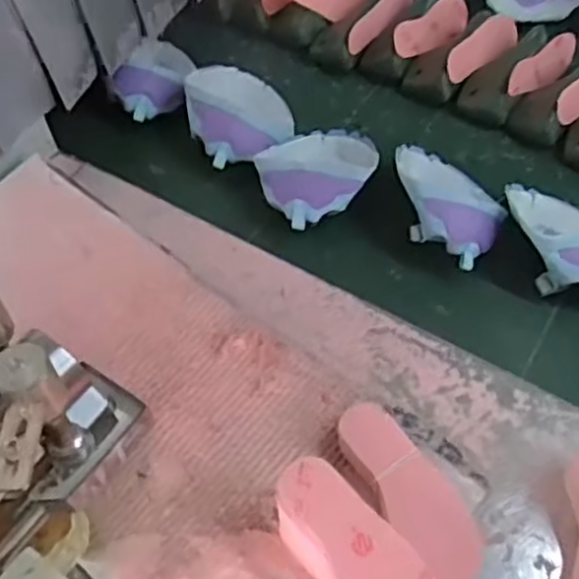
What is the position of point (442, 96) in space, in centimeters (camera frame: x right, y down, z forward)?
(18.4, -23.2, 87.5)

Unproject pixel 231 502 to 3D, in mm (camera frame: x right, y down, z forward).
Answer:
(-46, 169, 585)

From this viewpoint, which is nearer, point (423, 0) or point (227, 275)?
point (227, 275)

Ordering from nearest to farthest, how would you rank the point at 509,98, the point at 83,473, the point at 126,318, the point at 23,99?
the point at 83,473 < the point at 126,318 < the point at 23,99 < the point at 509,98

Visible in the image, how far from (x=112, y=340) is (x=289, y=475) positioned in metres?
0.231

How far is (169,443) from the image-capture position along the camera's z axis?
0.611 meters

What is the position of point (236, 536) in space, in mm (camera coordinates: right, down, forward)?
(-41, 190, 568)

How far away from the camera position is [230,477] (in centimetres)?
60.0

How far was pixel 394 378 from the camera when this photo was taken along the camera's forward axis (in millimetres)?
652

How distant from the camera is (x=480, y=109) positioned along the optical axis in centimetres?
85.8

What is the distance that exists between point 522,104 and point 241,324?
42.4cm

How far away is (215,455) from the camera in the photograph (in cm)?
60.9

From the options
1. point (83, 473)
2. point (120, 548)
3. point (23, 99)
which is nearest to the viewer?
point (83, 473)

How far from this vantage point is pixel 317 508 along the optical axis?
50.7cm

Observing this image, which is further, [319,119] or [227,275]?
[319,119]

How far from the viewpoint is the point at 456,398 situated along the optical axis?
0.640 m

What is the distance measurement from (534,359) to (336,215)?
0.242 meters

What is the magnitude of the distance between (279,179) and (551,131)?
1.049 ft

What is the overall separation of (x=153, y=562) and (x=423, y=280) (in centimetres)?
36.2

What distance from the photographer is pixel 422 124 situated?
877 millimetres

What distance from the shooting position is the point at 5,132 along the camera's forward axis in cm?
75.4

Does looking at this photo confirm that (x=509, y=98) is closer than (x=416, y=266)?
No

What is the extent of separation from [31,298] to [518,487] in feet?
1.522
